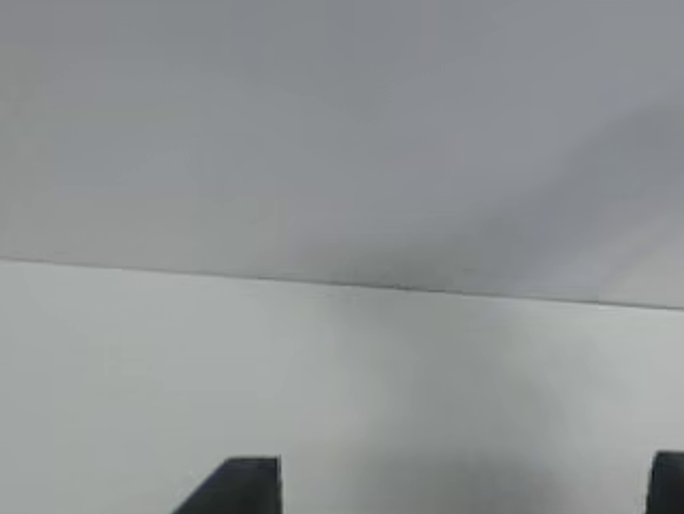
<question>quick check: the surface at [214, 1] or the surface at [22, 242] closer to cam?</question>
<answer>The surface at [214, 1]</answer>
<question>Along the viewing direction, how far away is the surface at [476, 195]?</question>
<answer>49.9 cm</answer>
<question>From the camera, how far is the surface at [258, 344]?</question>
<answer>56.2 cm</answer>
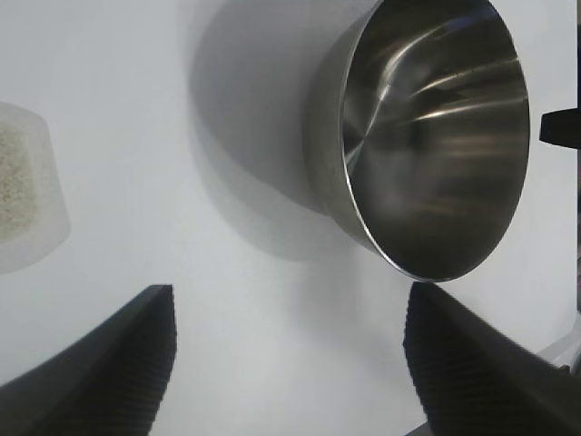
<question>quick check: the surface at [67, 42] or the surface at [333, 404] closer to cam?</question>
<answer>The surface at [67, 42]</answer>
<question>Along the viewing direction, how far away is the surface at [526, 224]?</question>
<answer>58.8 cm</answer>
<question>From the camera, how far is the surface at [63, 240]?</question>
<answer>27.6 cm</answer>
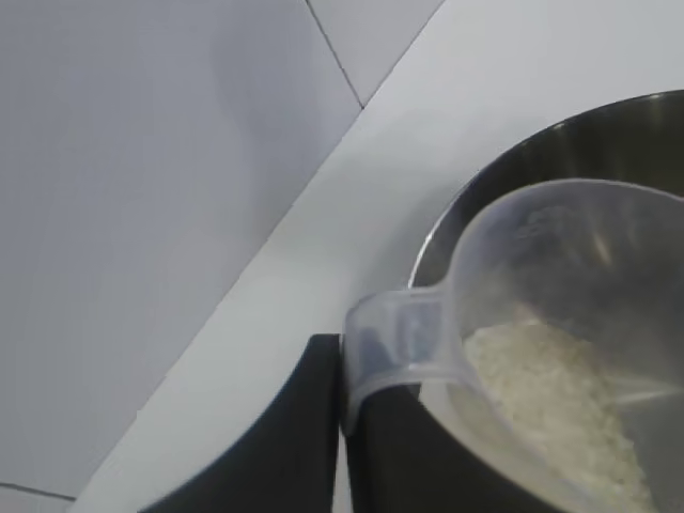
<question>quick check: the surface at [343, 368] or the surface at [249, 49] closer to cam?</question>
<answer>The surface at [343, 368]</answer>
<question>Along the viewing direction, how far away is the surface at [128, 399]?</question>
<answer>40.6 cm</answer>
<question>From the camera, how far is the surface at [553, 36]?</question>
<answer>42.8 cm</answer>
